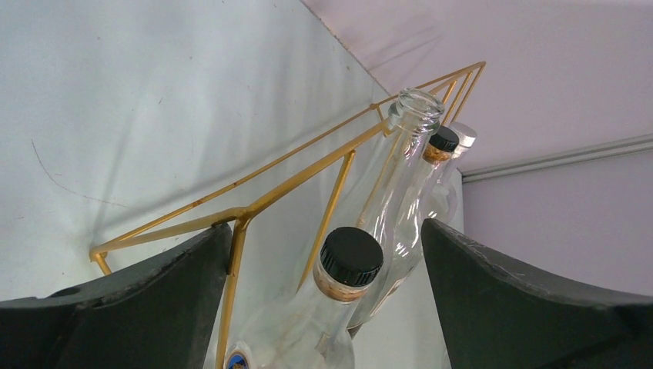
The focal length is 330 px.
If someone wrongly assumed the black cap at (352, 253) and the bottle at (406, 255) were equally far from the camera, would they underestimate or overestimate how big the bottle at (406, 255) is compared with the black cap at (352, 253)?
=> underestimate
Would the bottle at (406, 255) lead if the bottle at (406, 255) and the black cap at (352, 253) got reeled in toward the camera together?
=> no
